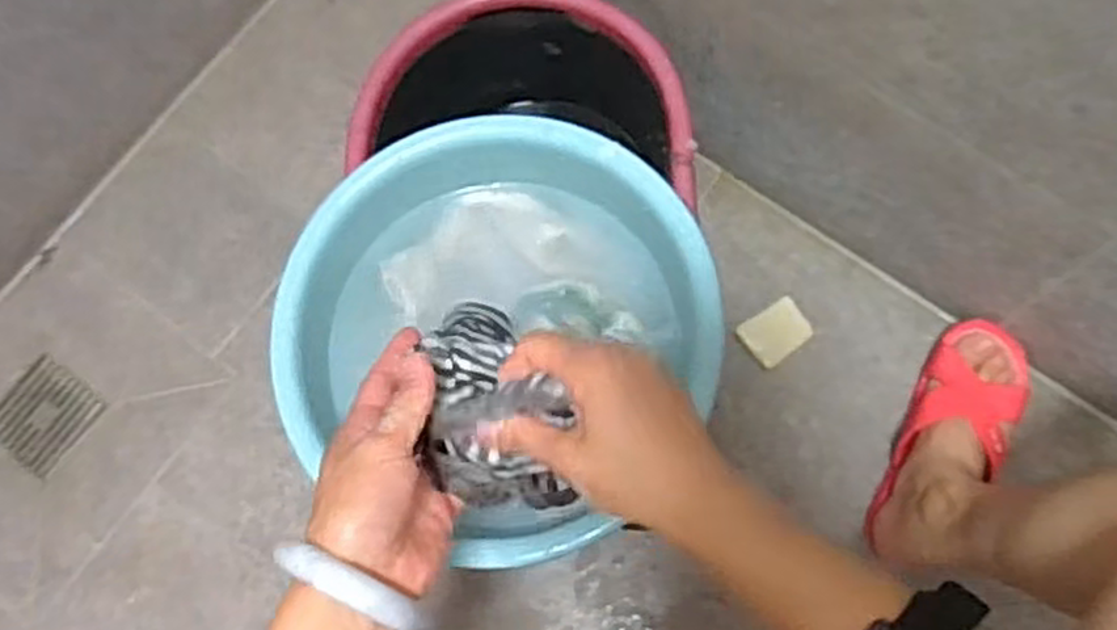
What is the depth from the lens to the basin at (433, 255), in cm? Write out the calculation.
Edges: (269, 340), (725, 340)
Real size across the line of sight ≈ 30.1 cm
Size in the image = 725 − 269 = 456 px
Focal length ≈ 970 px
Depth = focal length × real size / size in the image = 970 × 30.1 / 456 = 64.0 cm
